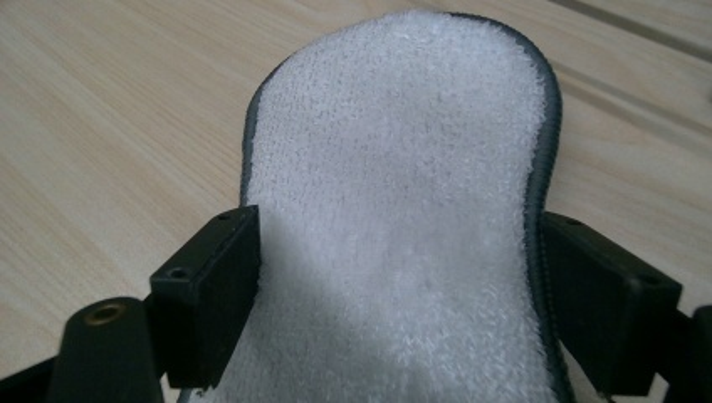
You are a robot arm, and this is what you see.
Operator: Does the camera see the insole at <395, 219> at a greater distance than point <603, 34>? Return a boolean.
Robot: false
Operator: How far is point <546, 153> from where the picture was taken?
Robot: about 0.094 m
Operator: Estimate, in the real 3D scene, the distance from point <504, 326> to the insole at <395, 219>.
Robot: about 0.035 m
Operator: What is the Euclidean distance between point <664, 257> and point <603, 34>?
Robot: about 0.081 m
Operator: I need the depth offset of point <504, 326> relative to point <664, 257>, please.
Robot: about -0.021 m
